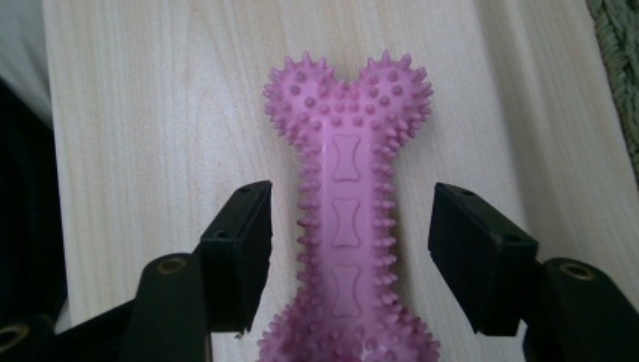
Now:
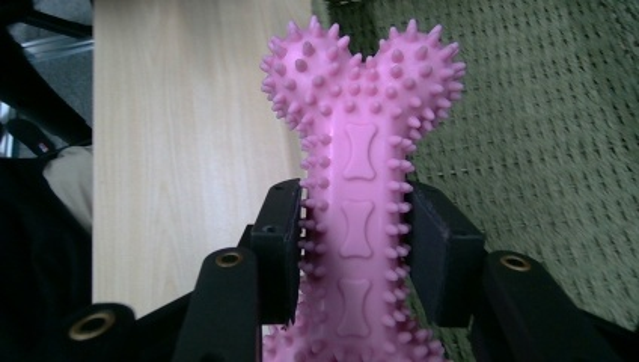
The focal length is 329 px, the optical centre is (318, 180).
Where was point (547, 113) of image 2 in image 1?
out of view
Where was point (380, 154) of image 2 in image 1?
moved
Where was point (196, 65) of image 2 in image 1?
out of view
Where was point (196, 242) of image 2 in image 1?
hidden
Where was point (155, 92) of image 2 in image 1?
out of view
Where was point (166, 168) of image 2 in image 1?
out of view
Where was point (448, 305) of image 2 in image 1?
on the gripper
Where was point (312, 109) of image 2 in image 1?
moved
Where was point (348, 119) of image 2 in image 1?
moved
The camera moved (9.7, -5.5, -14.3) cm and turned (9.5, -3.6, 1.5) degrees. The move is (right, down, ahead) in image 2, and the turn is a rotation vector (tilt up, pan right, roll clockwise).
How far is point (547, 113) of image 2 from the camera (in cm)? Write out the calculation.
Match in image 1: out of view, so can't triangulate
Depth by eye ≈ 27.5 cm
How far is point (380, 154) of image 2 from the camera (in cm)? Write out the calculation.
Match in image 1: it moved, so can't triangulate
Depth by eye ≈ 7.7 cm
